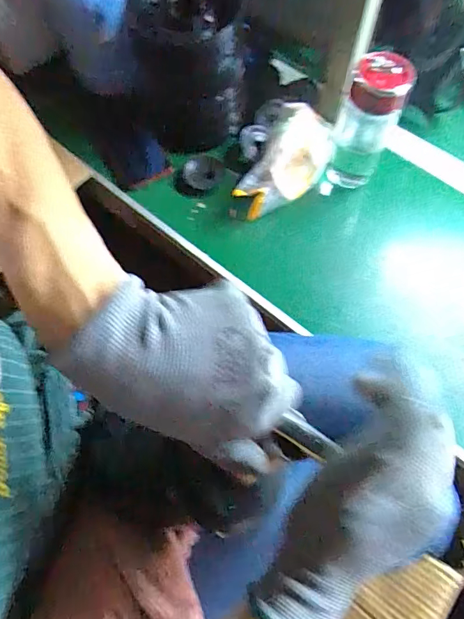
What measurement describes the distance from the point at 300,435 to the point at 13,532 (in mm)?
197

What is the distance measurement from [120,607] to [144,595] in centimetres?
2.5

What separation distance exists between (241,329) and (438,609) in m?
0.445

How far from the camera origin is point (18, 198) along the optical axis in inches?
8.65

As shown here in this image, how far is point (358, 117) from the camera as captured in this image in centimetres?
55.8

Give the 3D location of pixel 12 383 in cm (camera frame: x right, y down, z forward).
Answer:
(-15.7, 5.3, 30.8)

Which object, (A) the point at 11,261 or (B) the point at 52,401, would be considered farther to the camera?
(B) the point at 52,401

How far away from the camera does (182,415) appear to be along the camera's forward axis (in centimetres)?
22.4

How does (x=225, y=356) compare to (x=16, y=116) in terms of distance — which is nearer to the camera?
(x=225, y=356)

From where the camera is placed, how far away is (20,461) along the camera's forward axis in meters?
0.296

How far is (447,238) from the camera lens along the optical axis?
626 mm

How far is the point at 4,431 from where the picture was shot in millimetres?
280

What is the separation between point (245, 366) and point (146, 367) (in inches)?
1.94

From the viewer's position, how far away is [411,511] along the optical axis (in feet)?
0.740

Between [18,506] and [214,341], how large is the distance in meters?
0.191

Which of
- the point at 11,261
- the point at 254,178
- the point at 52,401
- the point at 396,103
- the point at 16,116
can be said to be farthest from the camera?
the point at 254,178

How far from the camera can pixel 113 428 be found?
0.407 meters

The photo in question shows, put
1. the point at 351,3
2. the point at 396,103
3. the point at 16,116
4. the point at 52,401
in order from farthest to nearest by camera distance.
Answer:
the point at 351,3, the point at 396,103, the point at 52,401, the point at 16,116

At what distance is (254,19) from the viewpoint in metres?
0.753

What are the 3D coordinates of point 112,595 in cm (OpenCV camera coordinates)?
(-9.1, 22.0, 33.0)

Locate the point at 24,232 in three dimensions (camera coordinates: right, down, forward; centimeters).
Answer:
(-10.4, -3.9, 21.6)

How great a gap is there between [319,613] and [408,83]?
52.3 centimetres

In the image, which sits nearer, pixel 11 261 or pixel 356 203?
pixel 11 261
